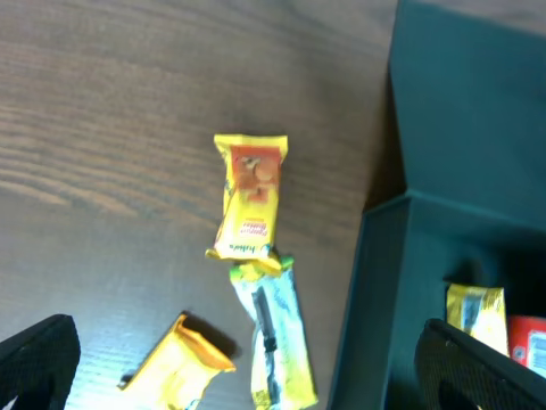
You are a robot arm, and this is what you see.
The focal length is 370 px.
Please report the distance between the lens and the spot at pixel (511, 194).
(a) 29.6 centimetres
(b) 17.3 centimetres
a
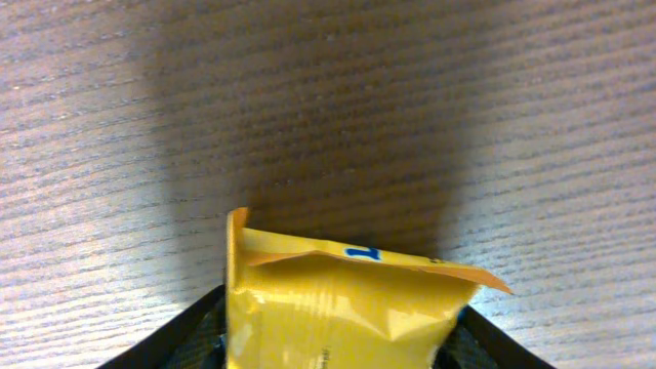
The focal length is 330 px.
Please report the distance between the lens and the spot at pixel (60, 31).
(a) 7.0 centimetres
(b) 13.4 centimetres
a
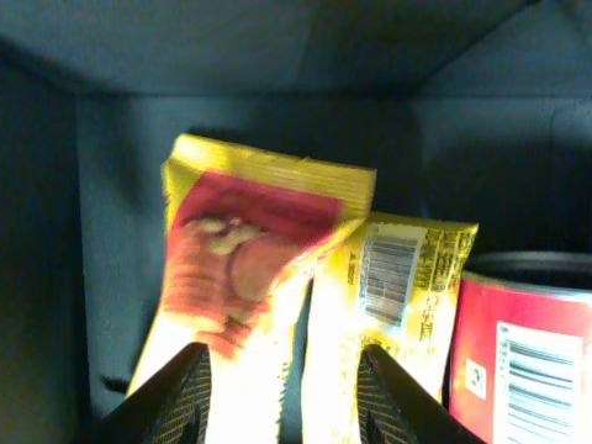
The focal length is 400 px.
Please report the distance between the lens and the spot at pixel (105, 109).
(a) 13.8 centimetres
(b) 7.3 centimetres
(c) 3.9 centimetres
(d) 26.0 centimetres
a
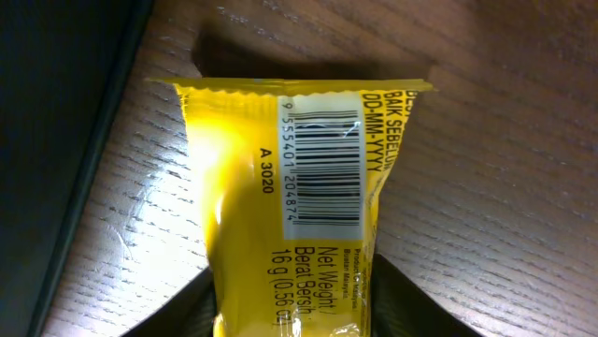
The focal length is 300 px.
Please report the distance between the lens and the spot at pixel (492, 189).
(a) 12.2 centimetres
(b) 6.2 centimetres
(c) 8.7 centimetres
c
